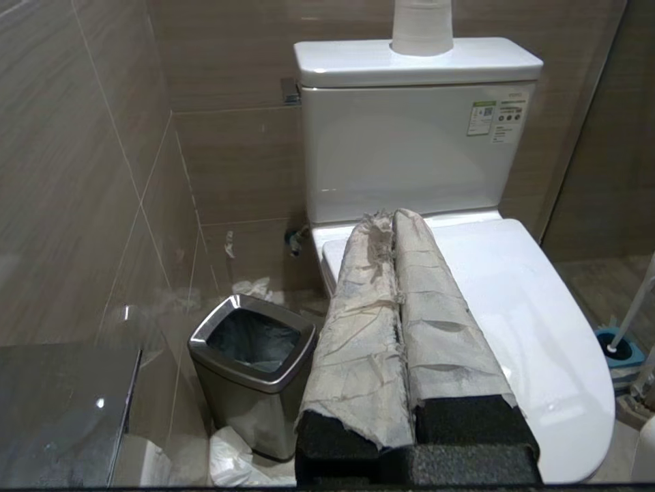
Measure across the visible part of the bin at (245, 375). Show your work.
True size ~ 29.2 cm
Opposite edges: (234, 429), (261, 299)
Size in the image = sqrt((261 - 234)**2 + (429 - 299)**2) = 133 px
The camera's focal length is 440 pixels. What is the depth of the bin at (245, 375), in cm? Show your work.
Distance = focal length * true size / size in the image = 440 * 29.2 / 133 = 96.6 cm
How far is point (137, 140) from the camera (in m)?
0.714
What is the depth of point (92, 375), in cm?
31.3
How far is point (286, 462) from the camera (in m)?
0.978
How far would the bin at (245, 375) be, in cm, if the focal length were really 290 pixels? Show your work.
Distance = focal length * true size / size in the image = 290 * 29.2 / 133 = 63.7 cm
